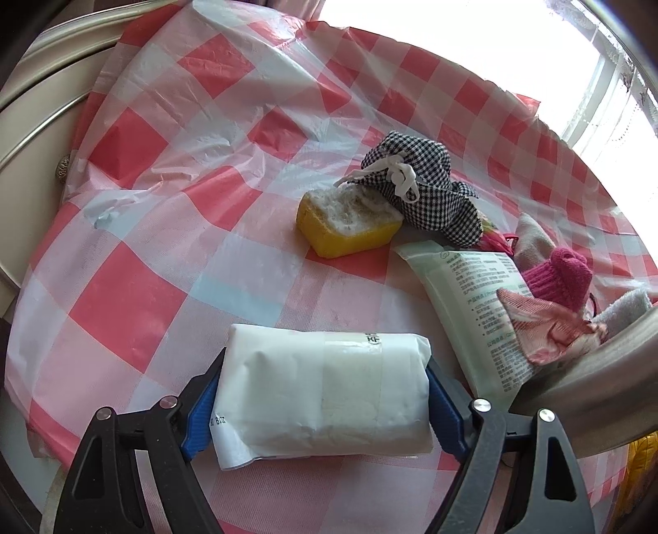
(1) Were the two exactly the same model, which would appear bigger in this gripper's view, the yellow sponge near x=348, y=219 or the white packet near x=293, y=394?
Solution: the white packet
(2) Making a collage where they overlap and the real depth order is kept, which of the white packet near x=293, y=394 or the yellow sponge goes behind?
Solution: the yellow sponge
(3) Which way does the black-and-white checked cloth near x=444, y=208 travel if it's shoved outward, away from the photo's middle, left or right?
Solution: right
